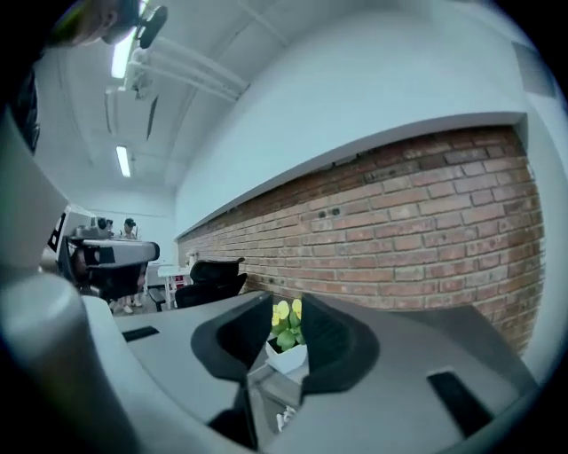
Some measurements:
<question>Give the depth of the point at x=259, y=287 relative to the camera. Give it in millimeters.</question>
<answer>around 890 millimeters</answer>
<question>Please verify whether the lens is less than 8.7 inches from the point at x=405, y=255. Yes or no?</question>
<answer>no</answer>
